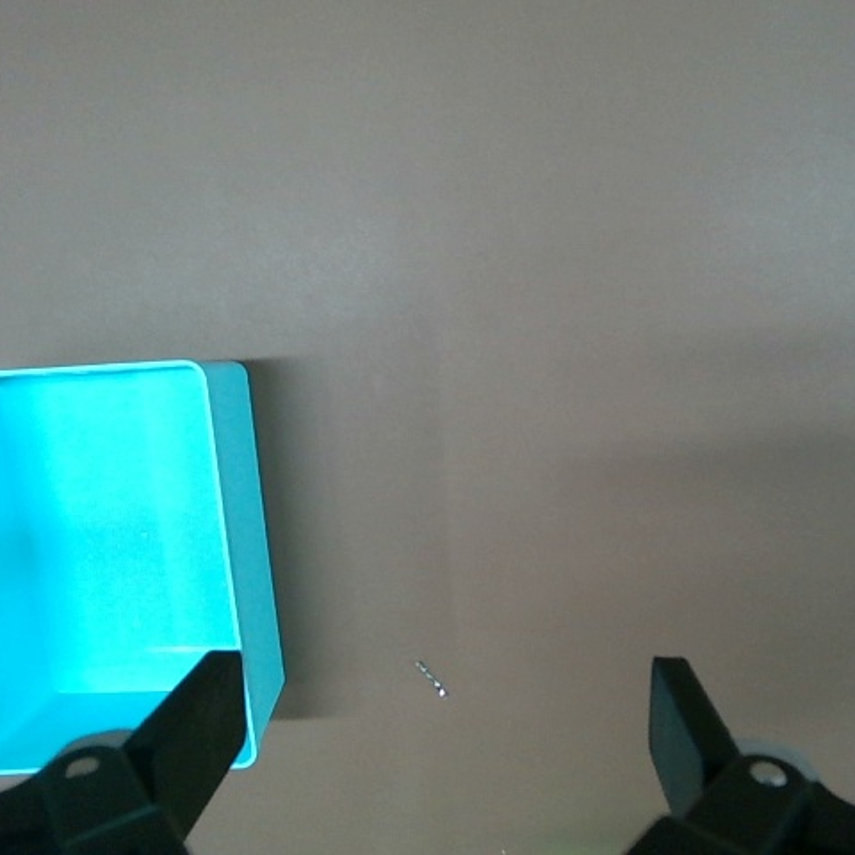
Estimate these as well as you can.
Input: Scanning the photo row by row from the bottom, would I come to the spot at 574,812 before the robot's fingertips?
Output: yes
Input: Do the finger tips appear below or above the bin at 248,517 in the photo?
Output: below
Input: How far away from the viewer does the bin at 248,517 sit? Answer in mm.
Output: 567
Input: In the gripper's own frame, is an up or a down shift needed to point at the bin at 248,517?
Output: down
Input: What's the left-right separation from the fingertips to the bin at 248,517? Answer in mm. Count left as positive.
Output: 190
